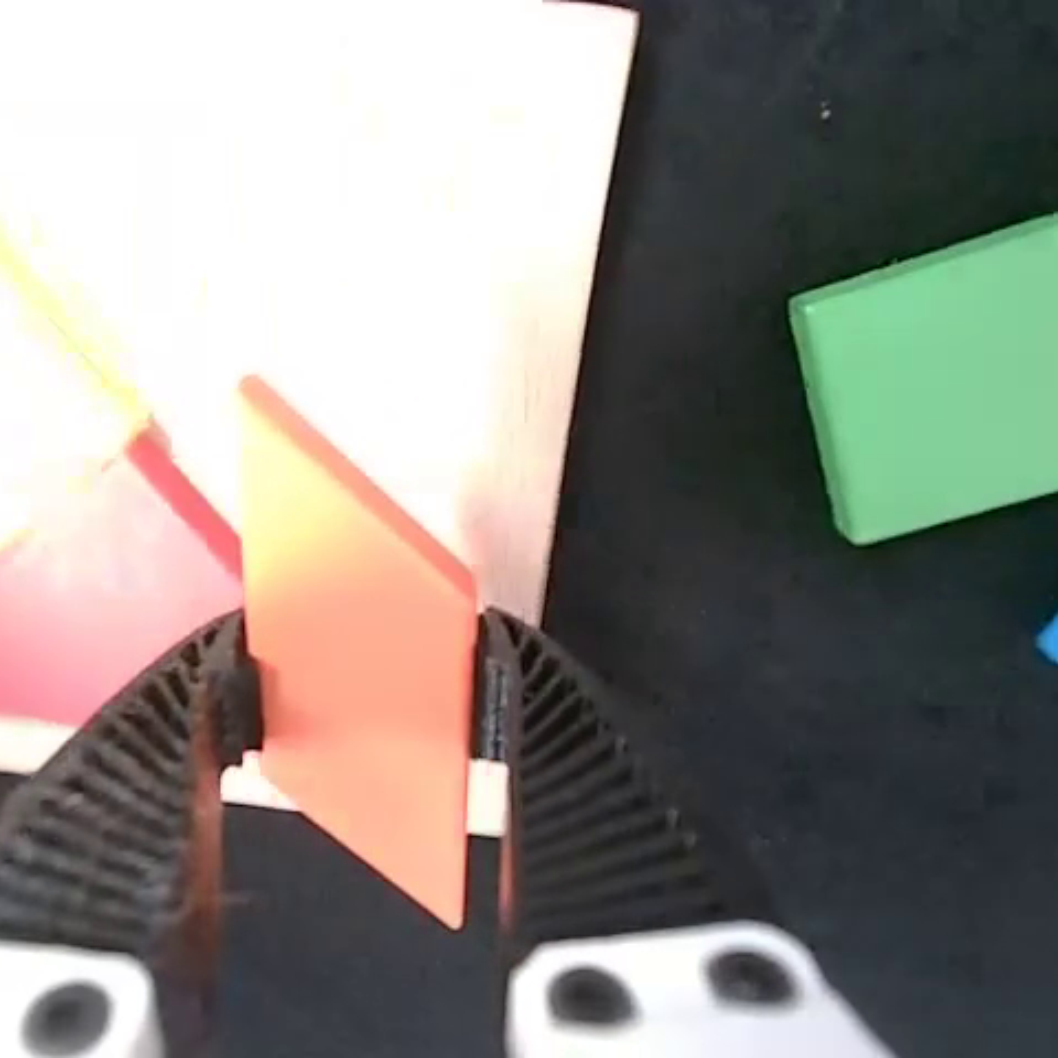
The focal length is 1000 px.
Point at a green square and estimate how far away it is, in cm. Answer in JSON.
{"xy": [957, 375], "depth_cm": 13.4}
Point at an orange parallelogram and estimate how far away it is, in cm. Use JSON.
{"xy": [353, 565], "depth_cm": 12.1}
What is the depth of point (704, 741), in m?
0.166
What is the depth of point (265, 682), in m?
0.131
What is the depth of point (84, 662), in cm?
16.4
